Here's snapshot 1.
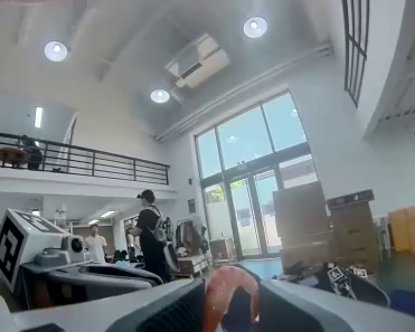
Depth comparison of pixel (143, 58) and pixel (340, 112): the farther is pixel (143, 58).
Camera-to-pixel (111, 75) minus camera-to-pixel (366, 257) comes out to 11.1 feet.
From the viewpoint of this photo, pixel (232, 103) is 16.8 feet away.
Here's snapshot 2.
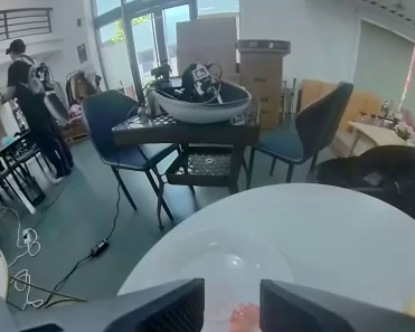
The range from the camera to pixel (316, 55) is 9.1 feet.
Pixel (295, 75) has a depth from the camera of 10.1 feet.
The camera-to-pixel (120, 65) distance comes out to 12.9 feet.
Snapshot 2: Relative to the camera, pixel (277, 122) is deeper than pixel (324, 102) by 6.1 feet.
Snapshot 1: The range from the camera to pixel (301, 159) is 12.5 feet.
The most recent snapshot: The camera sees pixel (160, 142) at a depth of 2.2 feet.
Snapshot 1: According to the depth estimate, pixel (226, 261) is 13.6 feet from the camera.
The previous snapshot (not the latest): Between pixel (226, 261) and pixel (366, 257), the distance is 11.4 feet.
